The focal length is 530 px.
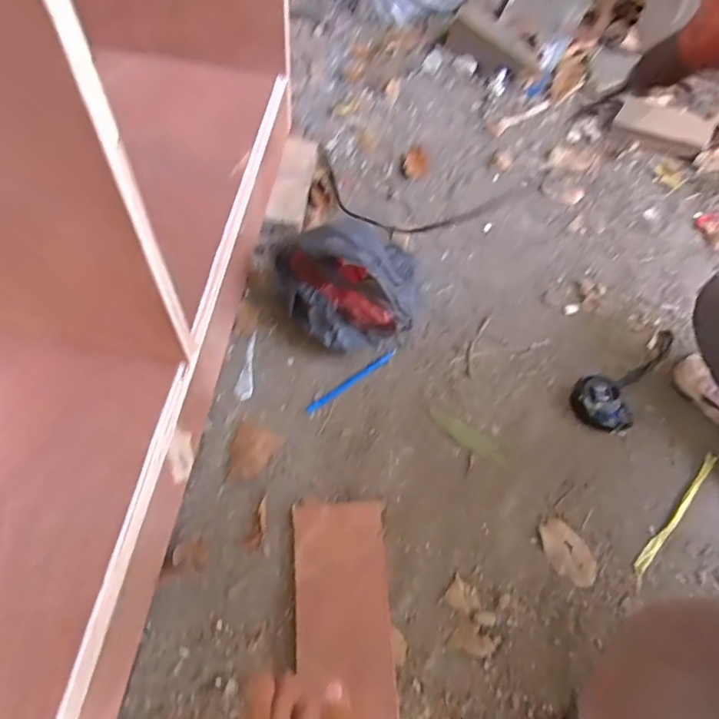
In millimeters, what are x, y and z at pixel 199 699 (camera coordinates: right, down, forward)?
(-154, 327, 506)

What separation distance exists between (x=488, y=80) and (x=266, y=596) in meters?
0.991

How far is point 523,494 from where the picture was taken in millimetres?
609

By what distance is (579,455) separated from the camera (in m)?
0.646

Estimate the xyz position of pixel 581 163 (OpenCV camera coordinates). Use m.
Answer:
(0.387, -0.341, 0.915)

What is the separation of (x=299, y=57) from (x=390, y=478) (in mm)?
869

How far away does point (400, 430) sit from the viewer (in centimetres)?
64.2

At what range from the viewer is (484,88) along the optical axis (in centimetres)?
102.5

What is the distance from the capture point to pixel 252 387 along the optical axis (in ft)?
2.196

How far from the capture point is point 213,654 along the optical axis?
1.714 feet

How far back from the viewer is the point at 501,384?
2.269ft

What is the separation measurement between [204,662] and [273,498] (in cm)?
17.1

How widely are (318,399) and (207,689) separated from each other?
326 millimetres

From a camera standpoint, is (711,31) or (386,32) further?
(386,32)

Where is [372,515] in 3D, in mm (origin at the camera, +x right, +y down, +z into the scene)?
(14, 171, 577)

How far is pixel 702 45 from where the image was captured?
12.99 inches

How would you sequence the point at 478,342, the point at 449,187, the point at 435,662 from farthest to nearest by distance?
the point at 449,187, the point at 478,342, the point at 435,662

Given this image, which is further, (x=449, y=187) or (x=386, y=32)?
(x=386, y=32)

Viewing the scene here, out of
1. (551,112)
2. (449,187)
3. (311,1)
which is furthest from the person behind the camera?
(311,1)

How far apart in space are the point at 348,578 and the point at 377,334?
28.9cm

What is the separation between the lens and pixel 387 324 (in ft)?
2.104

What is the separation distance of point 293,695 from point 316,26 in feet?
3.872

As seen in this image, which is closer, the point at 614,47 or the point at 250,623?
the point at 250,623
